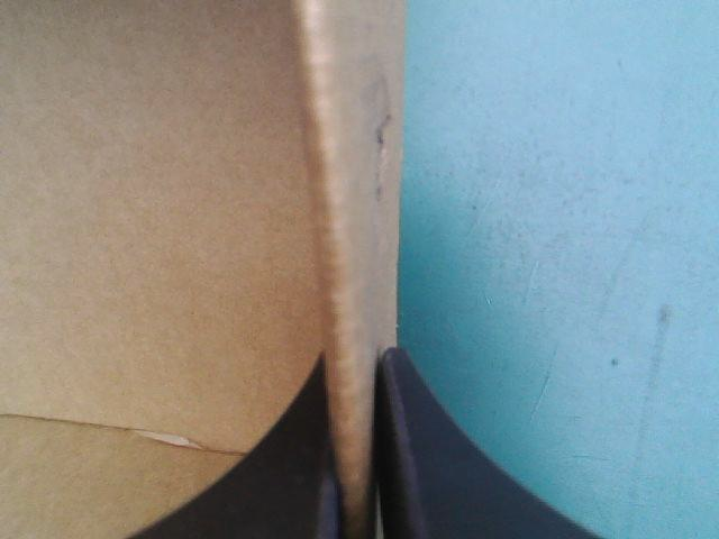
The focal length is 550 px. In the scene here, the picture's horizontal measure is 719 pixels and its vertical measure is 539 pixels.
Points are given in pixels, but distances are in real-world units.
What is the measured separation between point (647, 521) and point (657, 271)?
0.441 feet

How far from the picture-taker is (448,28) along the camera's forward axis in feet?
1.125

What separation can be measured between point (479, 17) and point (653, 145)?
0.413ft

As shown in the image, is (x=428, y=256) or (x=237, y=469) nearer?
(x=237, y=469)

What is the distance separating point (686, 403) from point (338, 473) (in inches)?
11.46

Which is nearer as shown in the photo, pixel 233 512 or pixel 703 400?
pixel 233 512

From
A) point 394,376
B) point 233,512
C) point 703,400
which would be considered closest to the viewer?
point 233,512

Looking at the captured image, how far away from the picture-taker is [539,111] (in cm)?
32.8

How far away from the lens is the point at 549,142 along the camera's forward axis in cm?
32.6

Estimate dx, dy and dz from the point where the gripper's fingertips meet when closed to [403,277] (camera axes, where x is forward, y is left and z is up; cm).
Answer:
(21.8, -2.7, 1.1)

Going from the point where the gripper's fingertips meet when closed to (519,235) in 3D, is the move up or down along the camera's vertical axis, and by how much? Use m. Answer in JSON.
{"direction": "up", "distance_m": 0.037}

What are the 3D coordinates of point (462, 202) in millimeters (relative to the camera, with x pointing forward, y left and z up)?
(336, -63, 25)

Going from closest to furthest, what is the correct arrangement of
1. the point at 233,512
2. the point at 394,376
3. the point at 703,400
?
the point at 233,512
the point at 394,376
the point at 703,400

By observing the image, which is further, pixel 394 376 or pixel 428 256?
pixel 428 256

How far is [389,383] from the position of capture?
10.1cm

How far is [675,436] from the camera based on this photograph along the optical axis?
30.0 centimetres

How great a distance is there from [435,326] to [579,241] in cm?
9.6

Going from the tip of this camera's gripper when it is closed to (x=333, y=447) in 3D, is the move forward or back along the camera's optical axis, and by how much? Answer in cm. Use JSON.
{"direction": "back", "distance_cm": 4.1}

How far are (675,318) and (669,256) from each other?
0.034 m

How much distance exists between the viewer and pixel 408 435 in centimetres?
8.5

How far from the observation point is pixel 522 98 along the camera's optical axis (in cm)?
33.1

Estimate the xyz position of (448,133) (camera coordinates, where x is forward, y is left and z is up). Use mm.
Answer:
(340, -56, 68)

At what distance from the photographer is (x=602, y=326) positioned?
313mm

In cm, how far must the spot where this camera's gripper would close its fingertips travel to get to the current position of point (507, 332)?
22.0

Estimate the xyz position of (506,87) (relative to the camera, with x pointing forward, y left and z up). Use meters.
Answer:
(0.334, -0.089, 0.094)

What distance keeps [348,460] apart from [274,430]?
0.014 m

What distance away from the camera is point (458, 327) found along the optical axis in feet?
1.085
